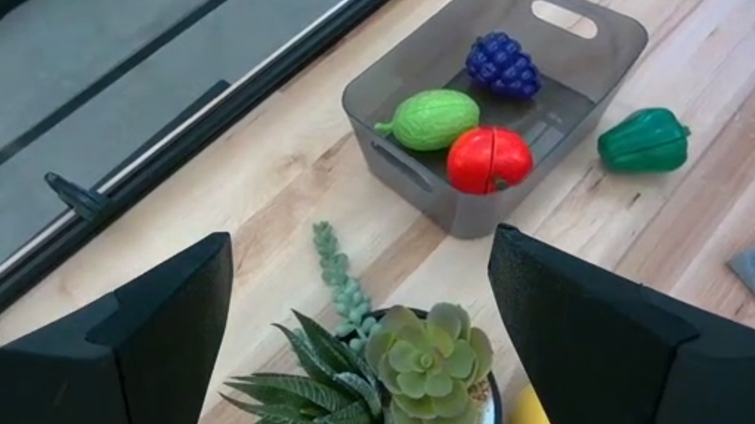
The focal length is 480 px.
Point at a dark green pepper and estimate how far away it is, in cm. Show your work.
Location: (641, 146)
Opposite edges: (644, 110), (644, 172)
Span in the image = 172 - 110 = 62 px
Physical span ≈ 4.5 cm
Distance = focal length × physical span / span in the image = 480 × 4.5 / 62 = 34.8 cm
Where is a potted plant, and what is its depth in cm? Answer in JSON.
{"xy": [395, 370], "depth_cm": 24.7}
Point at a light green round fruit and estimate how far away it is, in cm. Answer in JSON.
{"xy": [438, 113], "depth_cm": 37.1}
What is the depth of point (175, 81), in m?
1.827
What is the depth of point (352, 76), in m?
0.478
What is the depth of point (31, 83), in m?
2.017
